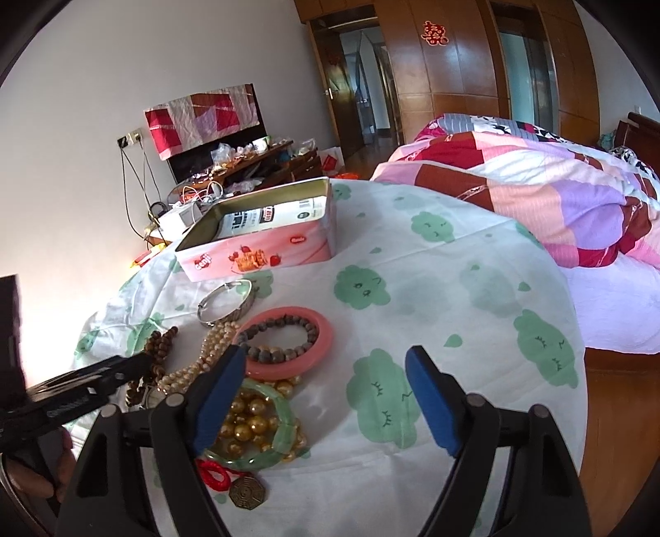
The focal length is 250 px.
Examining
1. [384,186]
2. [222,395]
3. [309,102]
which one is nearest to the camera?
[222,395]

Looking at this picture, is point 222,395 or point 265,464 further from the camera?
point 265,464

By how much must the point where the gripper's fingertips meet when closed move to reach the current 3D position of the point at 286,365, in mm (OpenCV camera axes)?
(-24, 17, 26)

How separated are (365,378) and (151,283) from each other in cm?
33.4

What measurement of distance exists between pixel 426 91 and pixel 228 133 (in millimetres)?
2191

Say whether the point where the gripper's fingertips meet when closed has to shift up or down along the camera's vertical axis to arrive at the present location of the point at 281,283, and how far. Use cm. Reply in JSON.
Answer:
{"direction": "up", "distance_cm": 3.4}

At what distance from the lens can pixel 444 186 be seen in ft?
1.532

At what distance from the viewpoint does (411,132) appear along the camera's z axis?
2493mm

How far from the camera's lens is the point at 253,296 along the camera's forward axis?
0.245m

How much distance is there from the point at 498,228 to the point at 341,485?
27.7cm

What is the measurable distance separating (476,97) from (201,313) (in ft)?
10.181

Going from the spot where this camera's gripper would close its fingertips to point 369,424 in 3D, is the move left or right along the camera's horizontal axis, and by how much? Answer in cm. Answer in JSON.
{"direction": "right", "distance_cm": 2.6}

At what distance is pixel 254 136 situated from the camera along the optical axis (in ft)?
5.505

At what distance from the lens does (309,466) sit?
0.376ft

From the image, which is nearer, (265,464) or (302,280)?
(265,464)

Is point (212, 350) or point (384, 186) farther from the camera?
point (384, 186)

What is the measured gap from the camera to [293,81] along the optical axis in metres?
2.031

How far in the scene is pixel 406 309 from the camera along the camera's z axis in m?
0.188

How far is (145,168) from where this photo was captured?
3.797 feet

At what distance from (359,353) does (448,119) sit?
138.2 cm

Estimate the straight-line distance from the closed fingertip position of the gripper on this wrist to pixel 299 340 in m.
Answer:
0.068

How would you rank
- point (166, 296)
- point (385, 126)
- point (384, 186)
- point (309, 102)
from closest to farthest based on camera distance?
1. point (166, 296)
2. point (384, 186)
3. point (309, 102)
4. point (385, 126)

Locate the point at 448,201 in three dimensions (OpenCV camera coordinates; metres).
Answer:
(0.166, -0.105, 0.292)

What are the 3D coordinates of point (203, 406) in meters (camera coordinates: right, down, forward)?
(-0.038, 0.040, 0.068)

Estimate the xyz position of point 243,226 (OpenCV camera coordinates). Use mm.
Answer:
(-125, -87, 384)

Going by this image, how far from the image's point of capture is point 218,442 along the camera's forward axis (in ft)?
0.411

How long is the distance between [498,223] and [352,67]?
4.270 m
